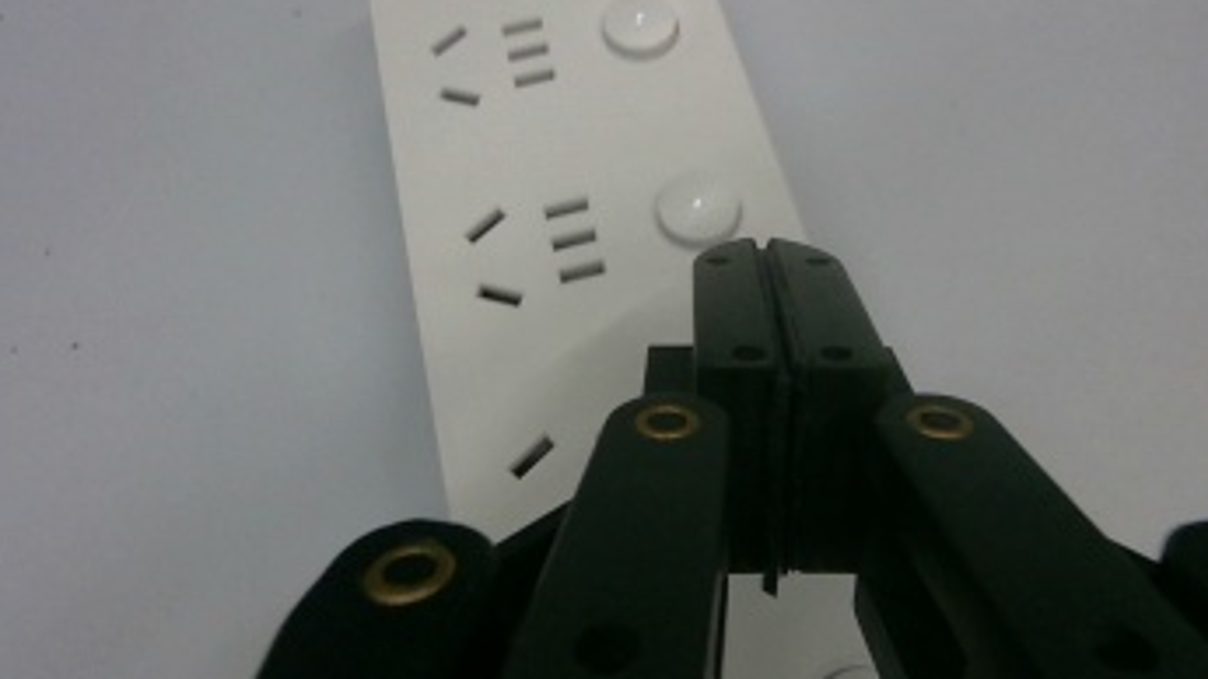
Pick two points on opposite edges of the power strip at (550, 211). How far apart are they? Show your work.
Physical size ≈ 6.7 cm
Edge pixels: (403, 235), (784, 175)
Size in pixels = √((784 - 403)² + (235 - 175)²) = 386 px
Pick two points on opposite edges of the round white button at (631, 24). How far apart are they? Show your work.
Physical size ≈ 1.4 cm
Edge pixels: (604, 24), (677, 24)
Size in pixels = 677 - 604 = 73 px
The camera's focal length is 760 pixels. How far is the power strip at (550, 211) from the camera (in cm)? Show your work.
Distance from the camera = focal length × physical size / size in pixels = 760 × 6.7 / 386 = 13.2 cm
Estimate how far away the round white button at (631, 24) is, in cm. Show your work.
Distance from the camera = focal length × physical size / size in pixels = 760 × 1.4 / 73 = 14.6 cm
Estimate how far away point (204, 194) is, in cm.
17.0
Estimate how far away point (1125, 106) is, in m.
0.183
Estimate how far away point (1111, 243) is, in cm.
16.9
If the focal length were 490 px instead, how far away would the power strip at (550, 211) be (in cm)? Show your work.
Distance from the camera = focal length × physical size / size in pixels = 490 × 6.7 / 386 = 8.5 cm
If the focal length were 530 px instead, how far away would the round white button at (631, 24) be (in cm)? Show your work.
Distance from the camera = focal length × physical size / size in pixels = 530 × 1.4 / 73 = 10.2 cm
